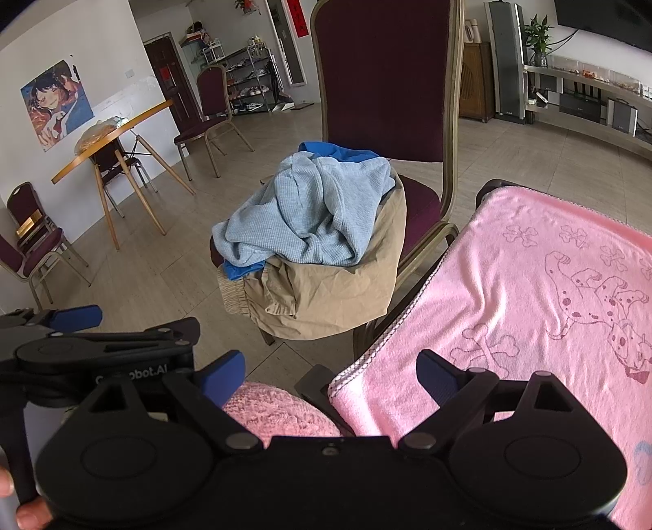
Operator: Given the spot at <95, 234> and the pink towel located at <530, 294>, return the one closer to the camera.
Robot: pink towel located at <530, 294>
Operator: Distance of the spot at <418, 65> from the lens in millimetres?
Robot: 440
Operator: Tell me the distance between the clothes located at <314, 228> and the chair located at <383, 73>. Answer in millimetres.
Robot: 373
